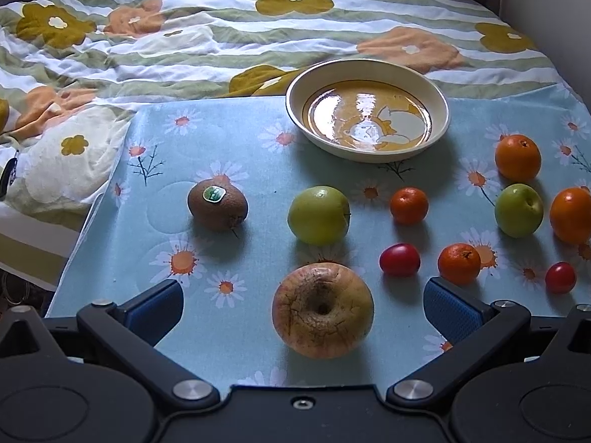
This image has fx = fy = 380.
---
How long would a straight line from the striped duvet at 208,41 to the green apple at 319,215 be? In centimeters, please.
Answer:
86.9cm
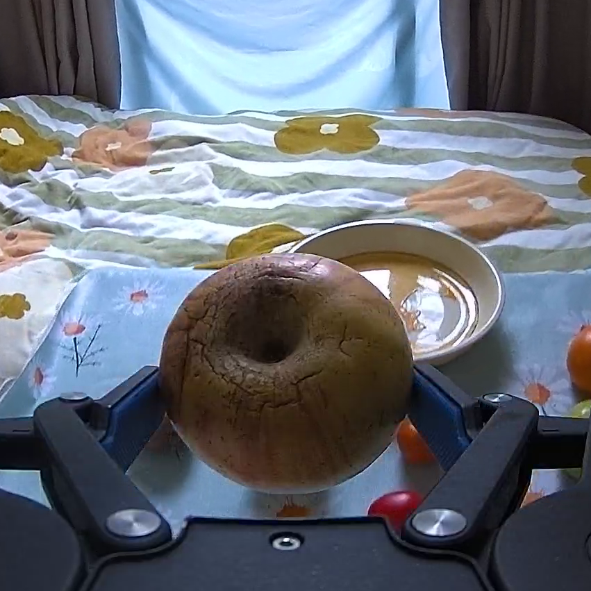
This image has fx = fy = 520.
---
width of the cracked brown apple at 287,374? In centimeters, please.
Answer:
6.4cm
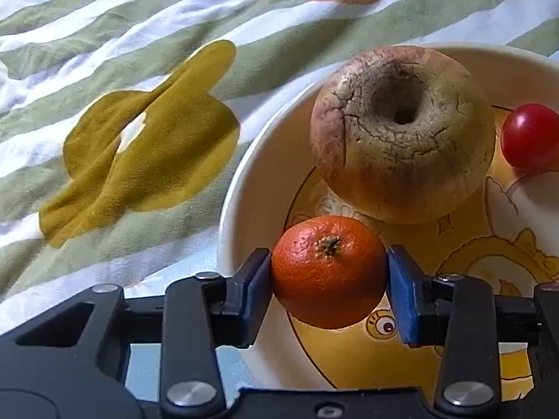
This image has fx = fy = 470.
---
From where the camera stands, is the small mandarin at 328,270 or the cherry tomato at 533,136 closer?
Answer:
the small mandarin
